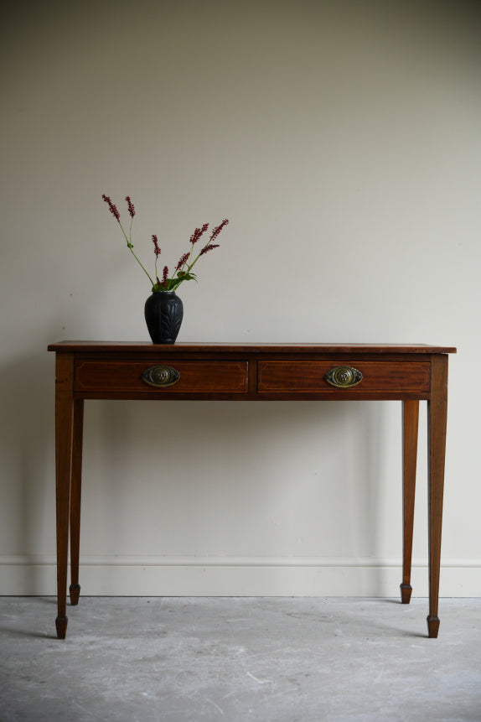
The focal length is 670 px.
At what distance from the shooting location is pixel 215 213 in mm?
2586

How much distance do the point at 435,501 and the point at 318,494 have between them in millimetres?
575

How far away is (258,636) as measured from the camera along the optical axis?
85.1 inches

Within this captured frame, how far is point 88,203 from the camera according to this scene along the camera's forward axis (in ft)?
8.46

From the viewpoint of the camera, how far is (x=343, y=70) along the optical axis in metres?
2.60

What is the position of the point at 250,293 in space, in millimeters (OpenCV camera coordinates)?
(41, -265, 2598)

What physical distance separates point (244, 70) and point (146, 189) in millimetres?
599

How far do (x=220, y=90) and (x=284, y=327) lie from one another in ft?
3.12

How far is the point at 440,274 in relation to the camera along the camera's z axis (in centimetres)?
262

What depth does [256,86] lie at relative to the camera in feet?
8.49

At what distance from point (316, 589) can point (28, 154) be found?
200 cm

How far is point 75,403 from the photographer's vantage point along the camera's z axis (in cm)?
240

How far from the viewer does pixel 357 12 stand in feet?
8.51

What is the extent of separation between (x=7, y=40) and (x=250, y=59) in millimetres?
934

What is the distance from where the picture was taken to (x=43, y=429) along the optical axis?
2.59m

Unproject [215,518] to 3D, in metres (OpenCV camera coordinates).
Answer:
(-0.10, 0.61, 2.59)

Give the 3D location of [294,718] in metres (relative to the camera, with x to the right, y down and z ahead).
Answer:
(0.13, 0.89, 1.66)

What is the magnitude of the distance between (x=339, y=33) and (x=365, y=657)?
2248 millimetres
